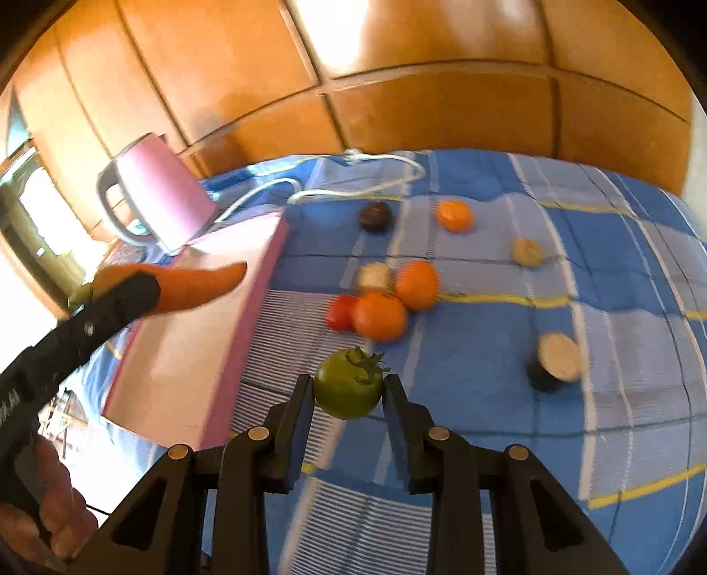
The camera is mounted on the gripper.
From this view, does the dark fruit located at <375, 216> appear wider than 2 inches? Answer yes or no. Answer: No.
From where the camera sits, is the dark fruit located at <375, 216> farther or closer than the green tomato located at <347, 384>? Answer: Farther.
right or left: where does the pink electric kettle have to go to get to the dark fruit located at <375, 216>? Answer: Right.
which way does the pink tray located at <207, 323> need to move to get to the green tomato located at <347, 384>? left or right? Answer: Right.
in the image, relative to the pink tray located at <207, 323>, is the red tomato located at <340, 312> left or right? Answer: Right.
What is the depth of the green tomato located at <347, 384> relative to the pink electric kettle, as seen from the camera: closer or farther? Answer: Closer.
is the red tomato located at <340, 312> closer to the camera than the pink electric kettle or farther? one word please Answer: Closer.
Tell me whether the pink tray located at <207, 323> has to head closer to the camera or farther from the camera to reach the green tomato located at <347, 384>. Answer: Closer.
